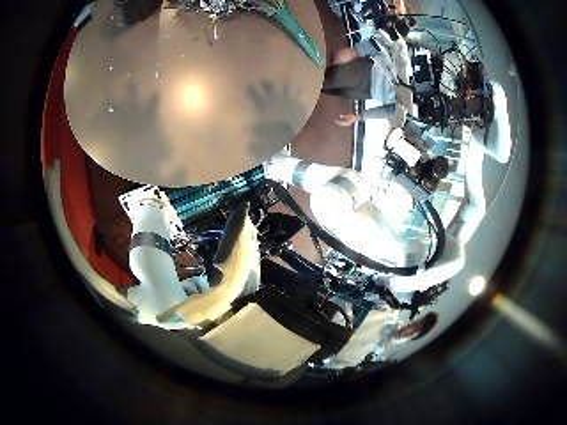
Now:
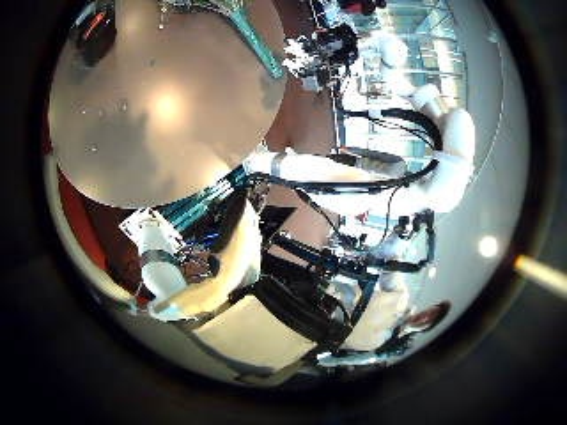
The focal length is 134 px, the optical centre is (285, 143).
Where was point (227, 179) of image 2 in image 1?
[244, 176]
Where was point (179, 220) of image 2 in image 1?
[185, 208]
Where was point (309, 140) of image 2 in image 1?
[326, 155]
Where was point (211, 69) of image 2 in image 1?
[252, 60]
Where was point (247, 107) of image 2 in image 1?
[280, 105]
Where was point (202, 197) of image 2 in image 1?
[214, 190]
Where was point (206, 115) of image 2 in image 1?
[239, 105]
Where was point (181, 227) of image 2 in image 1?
[185, 215]
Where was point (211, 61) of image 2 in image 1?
[253, 52]
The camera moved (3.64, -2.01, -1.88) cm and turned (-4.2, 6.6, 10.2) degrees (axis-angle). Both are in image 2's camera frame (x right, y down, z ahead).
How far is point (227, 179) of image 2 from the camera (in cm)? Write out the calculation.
In image 1: (244, 176)
Lens distortion: small
With the camera's turn undone = (244, 176) rotated by (4.2, -6.6, -10.2) degrees = (233, 175)
Parallax in x = 233 − 227 = 6 px, too small to triangulate
Depth by eye ≈ 43.4 cm
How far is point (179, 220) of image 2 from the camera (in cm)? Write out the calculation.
In image 1: (185, 208)
Lens distortion: too large to triangulate
Depth by eye ≈ 29.3 cm
